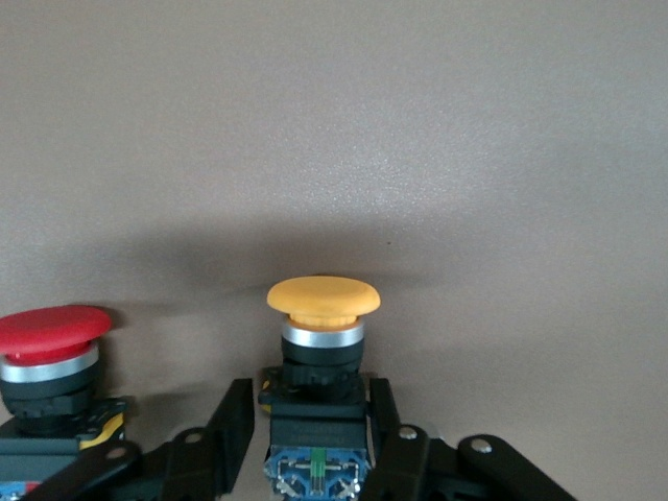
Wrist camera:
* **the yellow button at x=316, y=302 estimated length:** 41 millimetres
